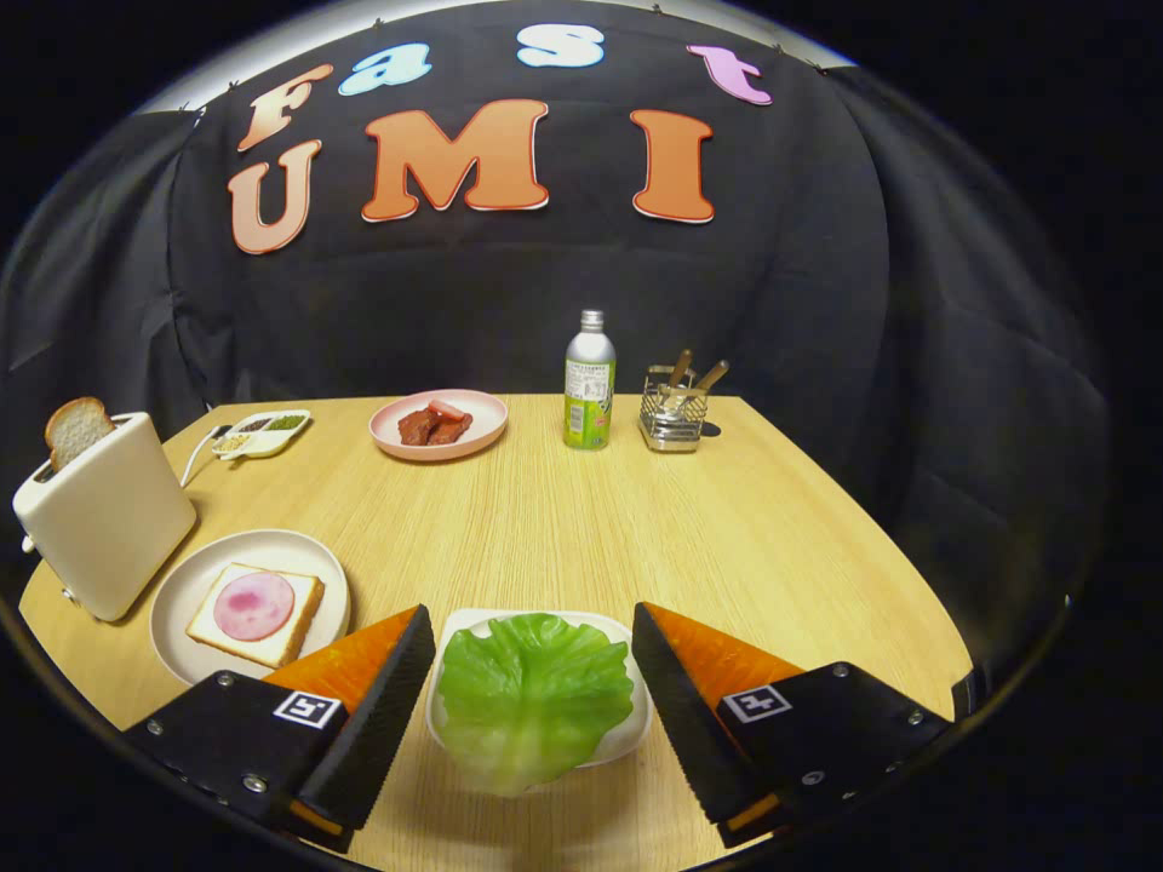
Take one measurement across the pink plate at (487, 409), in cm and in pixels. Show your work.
Real size ~ 20.0 cm
Edges: (370, 432), (506, 418)
Size in the image = sqrt((506 - 370)**2 + (432 - 418)**2) = 137 px
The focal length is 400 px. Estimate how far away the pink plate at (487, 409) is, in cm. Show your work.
Depth = focal length * real size / size in the image = 400 * 20.0 / 137 = 58.4 cm
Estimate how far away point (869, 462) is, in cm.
69.1
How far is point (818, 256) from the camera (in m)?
0.533
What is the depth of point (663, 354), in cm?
71.4
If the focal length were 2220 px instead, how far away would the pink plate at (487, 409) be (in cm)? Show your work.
Depth = focal length * real size / size in the image = 2220 * 20.0 / 137 = 324.1 cm
